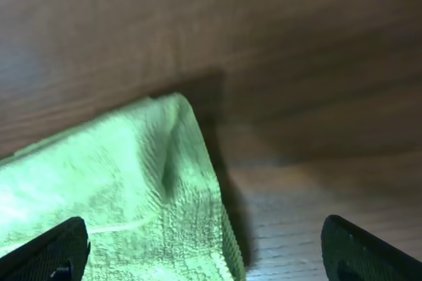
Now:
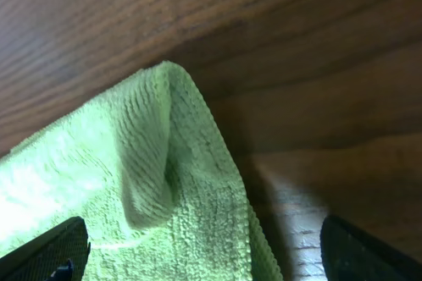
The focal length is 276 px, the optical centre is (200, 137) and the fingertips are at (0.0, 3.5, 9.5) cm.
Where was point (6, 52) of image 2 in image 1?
[21, 69]
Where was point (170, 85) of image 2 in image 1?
[179, 110]
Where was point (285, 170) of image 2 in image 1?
[248, 180]
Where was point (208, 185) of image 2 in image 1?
[193, 188]
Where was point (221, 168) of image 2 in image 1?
[204, 175]
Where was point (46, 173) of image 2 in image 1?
[63, 169]
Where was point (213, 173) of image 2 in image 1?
[198, 178]
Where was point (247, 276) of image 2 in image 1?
[219, 250]
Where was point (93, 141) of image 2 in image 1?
[112, 144]
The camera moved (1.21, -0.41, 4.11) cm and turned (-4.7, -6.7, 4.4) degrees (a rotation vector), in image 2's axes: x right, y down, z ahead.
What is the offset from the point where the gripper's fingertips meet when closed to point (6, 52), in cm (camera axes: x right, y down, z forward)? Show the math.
Same point in image 1: (21, 69)
Lens distortion: small
With the camera's turn undone = (21, 69) rotated by (4.7, 6.7, -4.4) degrees = (55, 62)
Shift in x = 55 - 6 = 49 px
Pixels from centre = 55 - 200 = -145 px
Depth = (focal length * move right - pixels from centre * move ahead) / shift = (276 * 1.21 - (-145) * 4.11) / 49 = (333.96 - (-595.95)) / 49 = 929.91 / 49 = 19.0 cm
Right of the camera ≈ -13.6 cm
Down from the camera ≈ -5.9 cm
Offset = (right, down, depth) - fingertips = (-13.6, -5.9, 19.0) - (0.0, 3.5, 9.5) = (-13.6, -9.4, 9.5) cm
If I closed now, would that point be between the fingertips? no
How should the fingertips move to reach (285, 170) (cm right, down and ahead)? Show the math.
Same point in image 1: (248, 180)
Lens distortion: small
With the camera's turn undone = (248, 180) rotated by (4.7, 6.7, -4.4) degrees = (284, 153)
Shift in y = 153 - 170 = -17 px
Pixels from centre = 153 - 137 = 16 px
Depth = (focal length * move down - pixels from centre * move ahead) / shift = (276 * (-0.41) - 16 * 4.11) / (-17) = (-113.16 - 65.76) / (-17) = -178.92 / (-17) = 10.5 cm
Right of the camera = (x - centre x) * depth / focal length = (285 - 200) * 10.5 / 276 = 3.2 cm
Down from the camera = (y - centre y) * depth / focal length = (170 - 137) * 10.5 / 276 = 1.3 cm
Offset = (right, down, depth) - fingertips = (3.2, 1.3, 10.5) - (0.0, 3.5, 9.5) = (3.2, -2.2, 1.0) cm
If I closed now, would that point be between the fingertips? no
